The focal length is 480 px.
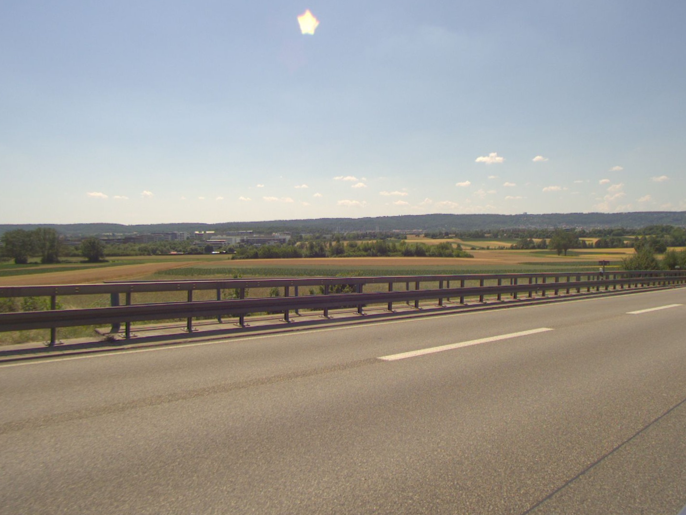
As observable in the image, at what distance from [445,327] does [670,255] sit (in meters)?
51.8

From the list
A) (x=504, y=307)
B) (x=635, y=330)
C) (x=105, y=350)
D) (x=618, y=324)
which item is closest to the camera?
(x=105, y=350)

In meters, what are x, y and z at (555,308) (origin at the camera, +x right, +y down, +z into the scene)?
(7.43, 1.72, 16.93)

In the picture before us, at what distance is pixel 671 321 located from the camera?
13.0m

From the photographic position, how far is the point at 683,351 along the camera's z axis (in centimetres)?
855

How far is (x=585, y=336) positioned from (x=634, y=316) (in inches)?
214

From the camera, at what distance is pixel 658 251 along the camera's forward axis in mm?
45678

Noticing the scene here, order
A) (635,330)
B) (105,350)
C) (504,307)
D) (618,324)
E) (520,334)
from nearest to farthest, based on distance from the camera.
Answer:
(105,350) → (520,334) → (635,330) → (618,324) → (504,307)

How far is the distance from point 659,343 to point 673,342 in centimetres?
36

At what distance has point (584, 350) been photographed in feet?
28.2

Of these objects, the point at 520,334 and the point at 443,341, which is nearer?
the point at 443,341

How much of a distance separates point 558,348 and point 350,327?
4686mm

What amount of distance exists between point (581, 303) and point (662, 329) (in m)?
8.17

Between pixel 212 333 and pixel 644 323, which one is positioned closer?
pixel 212 333

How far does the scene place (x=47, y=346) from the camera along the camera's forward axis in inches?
328

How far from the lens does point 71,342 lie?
8.66 m

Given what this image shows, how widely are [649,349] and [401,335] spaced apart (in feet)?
14.9

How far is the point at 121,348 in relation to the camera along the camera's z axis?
28.0 feet

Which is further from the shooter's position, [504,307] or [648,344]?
[504,307]

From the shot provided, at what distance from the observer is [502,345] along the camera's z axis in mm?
9223

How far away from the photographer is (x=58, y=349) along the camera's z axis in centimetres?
808

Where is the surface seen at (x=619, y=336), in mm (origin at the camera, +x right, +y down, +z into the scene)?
(5849, 1617, 10308)

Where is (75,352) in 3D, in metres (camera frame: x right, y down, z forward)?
(-4.62, 1.59, 8.04)
